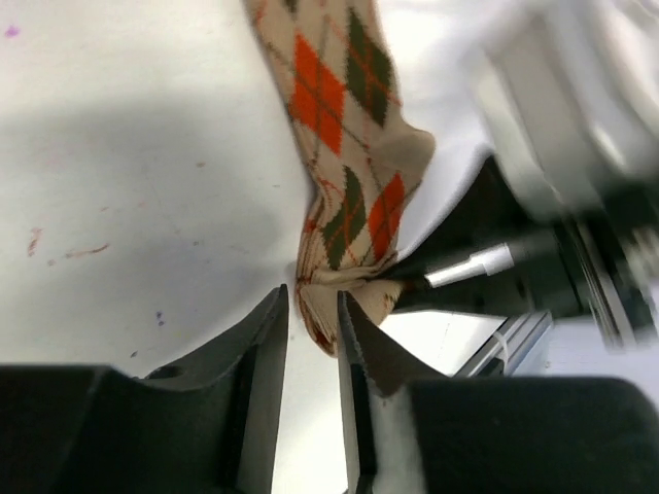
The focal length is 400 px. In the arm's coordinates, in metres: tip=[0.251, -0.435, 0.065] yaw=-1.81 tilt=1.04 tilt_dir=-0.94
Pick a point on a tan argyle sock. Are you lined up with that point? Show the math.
Tan argyle sock: at (365, 159)
Where the gripper would land if lowered straight down: (236, 276)
Error right in the picture ≈ 0.076 m
Error up in the picture ≈ 0.056 m
Picture right, in the arm's axes = (cos(yaw), sin(yaw)) = (cos(-1.81), sin(-1.81)) = (-0.237, -0.972)
Picture up, in the arm's axes = (-sin(yaw), cos(yaw)) = (0.972, -0.237)
Move = error right × picture right + error up × picture up = 0.076 × (-0.237, -0.972) + 0.056 × (0.972, -0.237) = (0.036, -0.087) m
New position = tip + move = (0.251, -0.435) + (0.036, -0.087) = (0.287, -0.522) m
Length of the move = √(0.036² + (-0.087)²) = 0.094 m
Lined up (within 0.02 m)? 0.094 ≥ 0.02, so no
